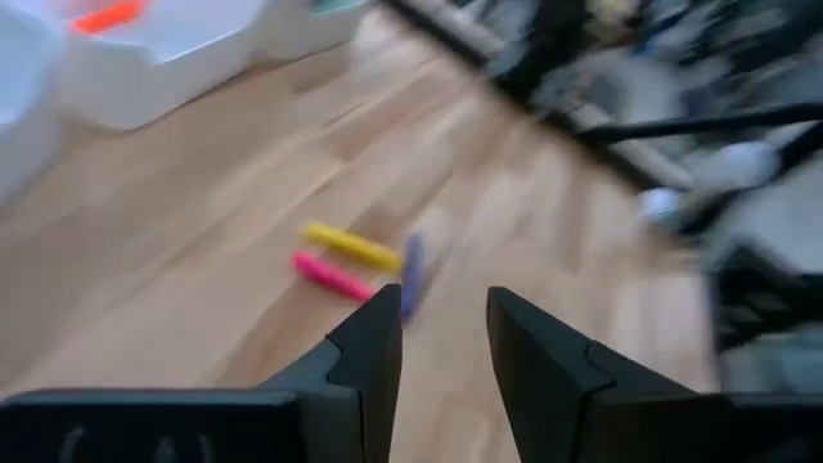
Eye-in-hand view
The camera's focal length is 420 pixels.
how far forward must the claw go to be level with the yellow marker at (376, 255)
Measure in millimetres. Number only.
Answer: 218
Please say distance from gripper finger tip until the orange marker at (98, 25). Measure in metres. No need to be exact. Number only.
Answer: 0.44
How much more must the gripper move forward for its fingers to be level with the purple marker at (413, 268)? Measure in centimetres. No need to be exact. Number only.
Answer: 23
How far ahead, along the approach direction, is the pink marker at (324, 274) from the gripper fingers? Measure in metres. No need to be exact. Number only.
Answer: 0.18
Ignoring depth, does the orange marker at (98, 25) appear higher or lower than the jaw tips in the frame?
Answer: higher
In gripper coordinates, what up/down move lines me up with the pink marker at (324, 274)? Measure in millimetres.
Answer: down by 77
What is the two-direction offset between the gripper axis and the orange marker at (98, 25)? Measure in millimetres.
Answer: left by 291; up by 106
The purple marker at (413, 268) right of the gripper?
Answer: no
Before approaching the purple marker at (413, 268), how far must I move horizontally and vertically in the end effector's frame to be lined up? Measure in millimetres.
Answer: left by 12; down by 93
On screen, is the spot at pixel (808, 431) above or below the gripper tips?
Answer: below
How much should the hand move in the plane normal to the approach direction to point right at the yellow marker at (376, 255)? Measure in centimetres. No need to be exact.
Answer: left by 4; down by 8
